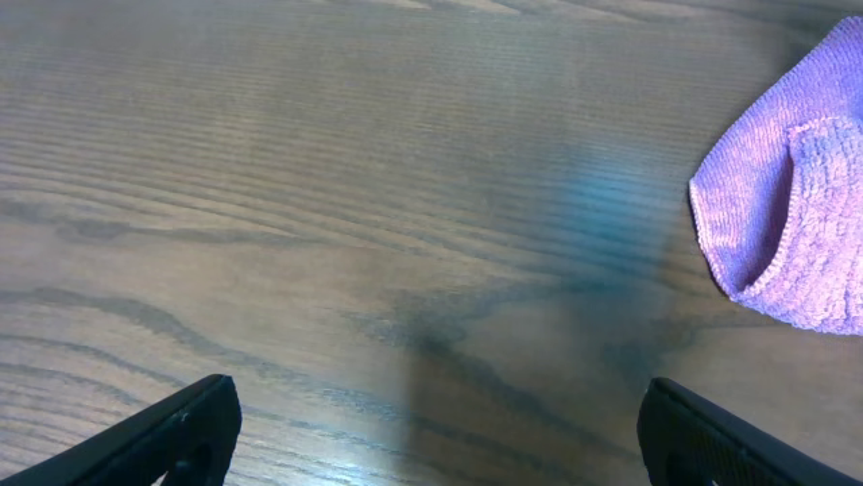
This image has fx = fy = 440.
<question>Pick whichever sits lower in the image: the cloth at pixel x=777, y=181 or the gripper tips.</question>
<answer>the gripper tips</answer>
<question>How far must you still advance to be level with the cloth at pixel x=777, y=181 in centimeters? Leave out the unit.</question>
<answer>13.6</answer>
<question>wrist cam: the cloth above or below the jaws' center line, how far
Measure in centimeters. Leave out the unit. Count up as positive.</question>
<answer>0.6</answer>
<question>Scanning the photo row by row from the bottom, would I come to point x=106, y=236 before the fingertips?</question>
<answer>no</answer>
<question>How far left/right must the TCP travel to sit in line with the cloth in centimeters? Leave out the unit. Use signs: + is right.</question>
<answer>17.0</answer>
